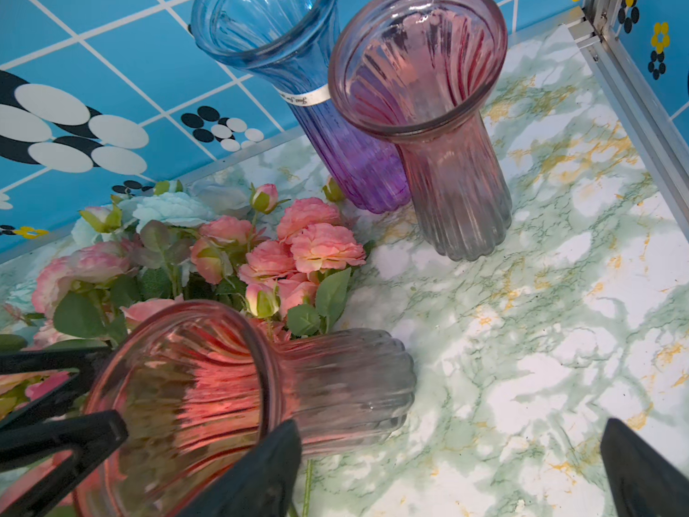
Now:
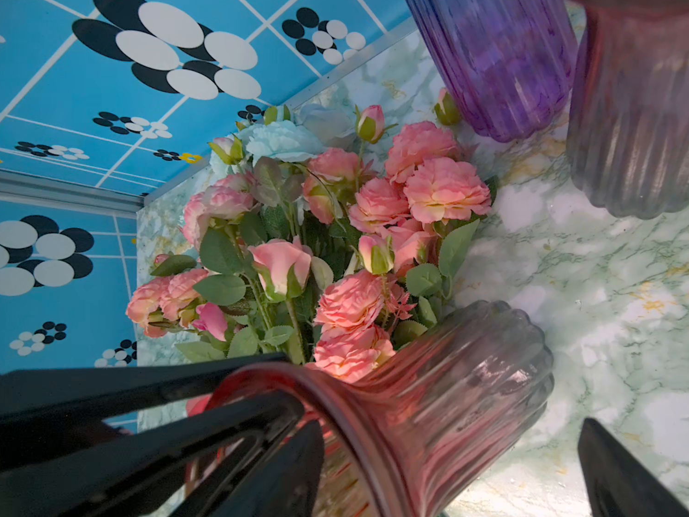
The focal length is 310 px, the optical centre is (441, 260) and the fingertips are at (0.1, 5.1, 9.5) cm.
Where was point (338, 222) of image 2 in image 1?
[228, 279]
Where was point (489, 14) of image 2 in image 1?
[358, 132]
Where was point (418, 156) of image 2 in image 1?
[304, 222]
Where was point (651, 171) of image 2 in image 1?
[464, 229]
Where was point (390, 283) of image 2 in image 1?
[276, 328]
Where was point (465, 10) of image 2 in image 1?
[339, 128]
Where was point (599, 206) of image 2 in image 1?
[443, 255]
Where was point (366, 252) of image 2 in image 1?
[252, 297]
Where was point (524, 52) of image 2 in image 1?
[386, 157]
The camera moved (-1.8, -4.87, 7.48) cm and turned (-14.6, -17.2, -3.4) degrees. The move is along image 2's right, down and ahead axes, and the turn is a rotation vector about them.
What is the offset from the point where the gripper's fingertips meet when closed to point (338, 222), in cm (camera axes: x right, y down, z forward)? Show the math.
In image 1: (228, 279)
Lens distortion: small, but non-square pixels can throw off triangulation
Estimated depth ≈ 31.4 cm
Right of the camera ≈ -10.5 cm
Down from the camera ≈ -3.7 cm
From the fingertips = (right, down, depth) - fingertips = (-10.5, -3.7, 31.4) - (0.1, 5.1, 9.5) = (-10.6, -8.8, 21.9) cm
Between the fingers? no
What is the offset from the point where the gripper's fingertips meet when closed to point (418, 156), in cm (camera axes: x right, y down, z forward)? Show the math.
In image 1: (304, 222)
Lens distortion: small, but non-square pixels can throw off triangulation
Estimated depth ≈ 27.6 cm
Right of the camera ≈ -2.1 cm
Down from the camera ≈ -8.7 cm
From the fingertips = (right, down, depth) - fingertips = (-2.1, -8.7, 27.6) - (0.1, 5.1, 9.5) = (-2.2, -13.8, 18.1) cm
Between the fingers? no
